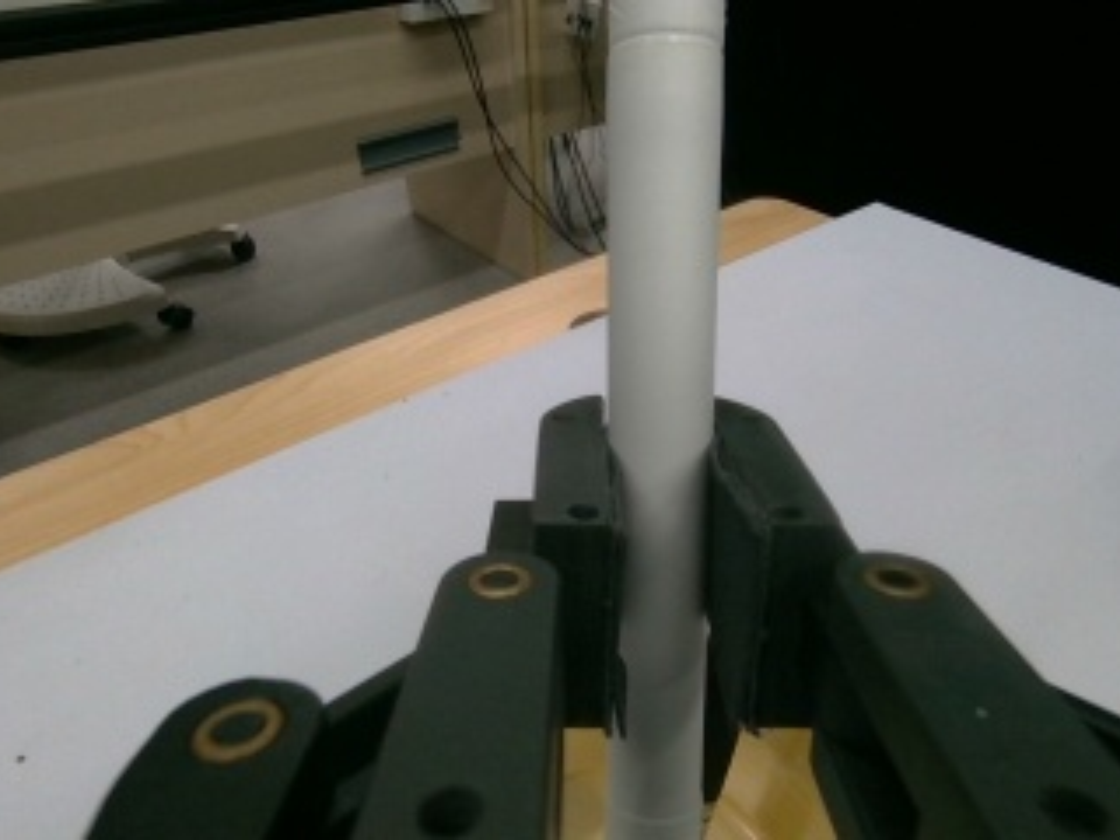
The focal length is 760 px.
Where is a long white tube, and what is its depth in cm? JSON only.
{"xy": [666, 61], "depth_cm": 8.1}
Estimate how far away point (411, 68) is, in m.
1.369
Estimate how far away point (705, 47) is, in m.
0.082
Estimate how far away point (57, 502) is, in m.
0.361
